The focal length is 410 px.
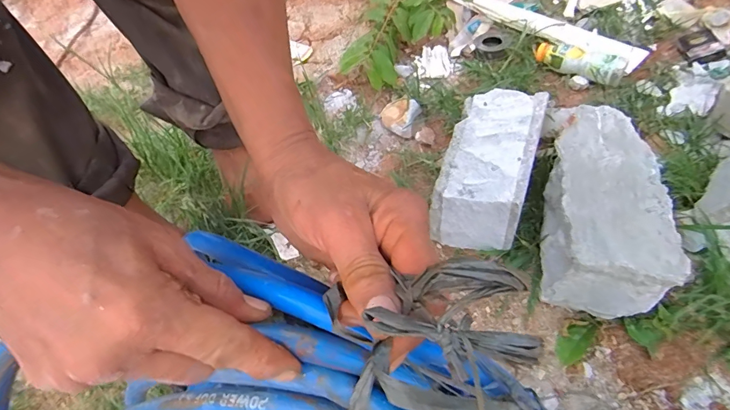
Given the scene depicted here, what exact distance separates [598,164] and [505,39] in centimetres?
49.9

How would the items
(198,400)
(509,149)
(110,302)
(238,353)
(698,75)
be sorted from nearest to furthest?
(110,302) < (238,353) < (198,400) < (509,149) < (698,75)

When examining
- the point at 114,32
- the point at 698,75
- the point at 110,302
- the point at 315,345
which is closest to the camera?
the point at 110,302

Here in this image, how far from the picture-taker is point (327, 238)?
210 mm

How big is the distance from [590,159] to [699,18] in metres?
0.692

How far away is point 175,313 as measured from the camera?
17.8 centimetres

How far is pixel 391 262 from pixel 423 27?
0.845 m

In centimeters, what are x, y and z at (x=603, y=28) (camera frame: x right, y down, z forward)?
(58.6, -43.5, 100.4)

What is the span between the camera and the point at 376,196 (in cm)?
21.9

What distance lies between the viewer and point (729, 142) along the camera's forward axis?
748mm

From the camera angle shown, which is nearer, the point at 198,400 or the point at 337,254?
the point at 337,254

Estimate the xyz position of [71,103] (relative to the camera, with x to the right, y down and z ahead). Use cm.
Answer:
(-35.9, -12.4, 49.8)

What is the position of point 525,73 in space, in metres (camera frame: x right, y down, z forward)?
(0.367, -0.299, 0.932)

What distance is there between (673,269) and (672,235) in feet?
0.190

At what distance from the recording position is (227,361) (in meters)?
0.196

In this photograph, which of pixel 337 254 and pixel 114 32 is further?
pixel 114 32

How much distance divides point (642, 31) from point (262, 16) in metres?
1.092

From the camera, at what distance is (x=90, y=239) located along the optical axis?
17.9 cm

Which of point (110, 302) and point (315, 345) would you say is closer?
point (110, 302)

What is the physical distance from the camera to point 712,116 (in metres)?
0.769

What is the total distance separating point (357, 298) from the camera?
0.659 feet

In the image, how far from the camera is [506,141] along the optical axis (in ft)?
2.170

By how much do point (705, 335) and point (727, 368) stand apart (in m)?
0.046
